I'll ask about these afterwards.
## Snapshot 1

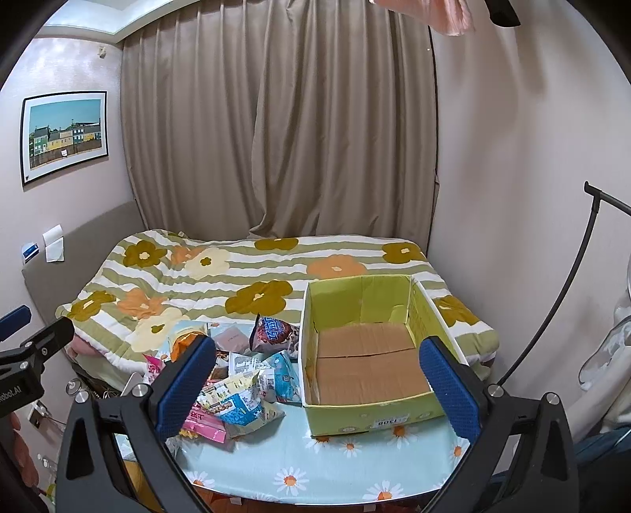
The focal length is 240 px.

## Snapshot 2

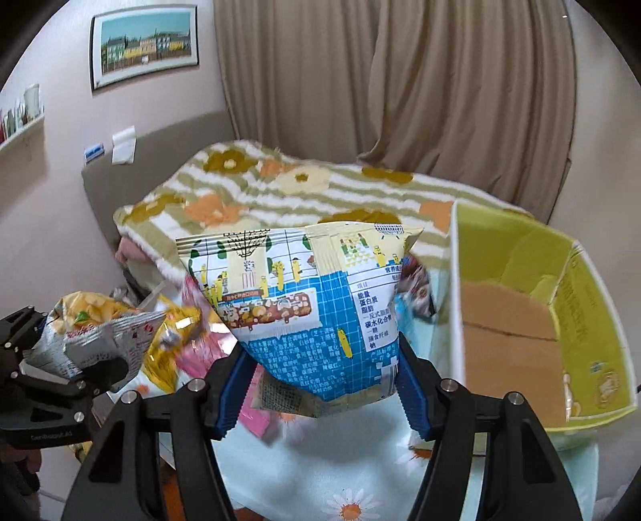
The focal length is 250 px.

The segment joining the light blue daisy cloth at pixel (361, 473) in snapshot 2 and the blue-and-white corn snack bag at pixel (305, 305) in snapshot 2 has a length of 7 inches.
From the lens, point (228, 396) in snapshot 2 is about 3 inches away.
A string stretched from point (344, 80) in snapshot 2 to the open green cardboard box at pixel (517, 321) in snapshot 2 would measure 54 inches.
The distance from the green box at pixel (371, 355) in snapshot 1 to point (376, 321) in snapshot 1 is 4 inches.
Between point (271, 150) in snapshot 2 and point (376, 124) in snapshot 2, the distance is 26 inches.
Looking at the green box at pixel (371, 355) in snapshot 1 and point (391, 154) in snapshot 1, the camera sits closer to the green box at pixel (371, 355) in snapshot 1.
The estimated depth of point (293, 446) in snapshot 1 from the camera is 12 inches.
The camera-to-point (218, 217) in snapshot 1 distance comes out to 61 inches.
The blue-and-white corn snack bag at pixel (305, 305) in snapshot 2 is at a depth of 3 inches.
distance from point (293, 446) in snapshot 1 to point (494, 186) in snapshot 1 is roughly 43 inches
